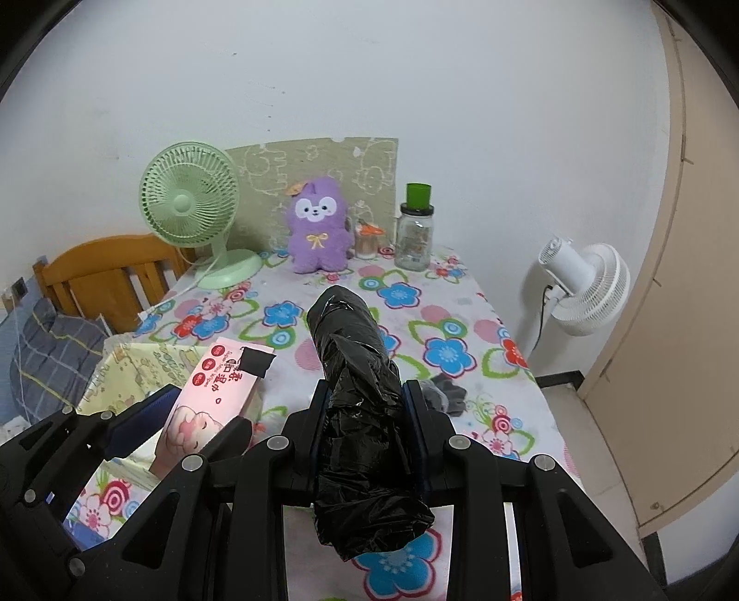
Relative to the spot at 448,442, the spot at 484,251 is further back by 27 inches.
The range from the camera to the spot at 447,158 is 24 inches.
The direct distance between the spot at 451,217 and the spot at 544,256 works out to 11 inches.
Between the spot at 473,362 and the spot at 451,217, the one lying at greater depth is the spot at 451,217.
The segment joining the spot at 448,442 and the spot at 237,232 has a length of 30 inches.
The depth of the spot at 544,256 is 26 inches.
